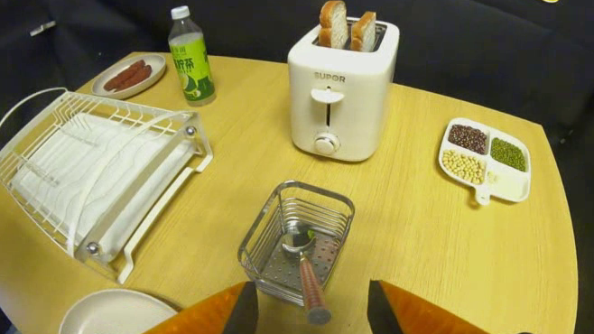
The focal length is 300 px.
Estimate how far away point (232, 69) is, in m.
0.598
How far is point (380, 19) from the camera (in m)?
0.542
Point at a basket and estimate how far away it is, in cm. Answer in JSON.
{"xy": [91, 168], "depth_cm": 37.6}
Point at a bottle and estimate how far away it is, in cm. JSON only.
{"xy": [188, 43], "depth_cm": 40.4}
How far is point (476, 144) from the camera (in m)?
0.396
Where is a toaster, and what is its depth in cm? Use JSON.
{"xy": [340, 78], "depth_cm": 30.1}
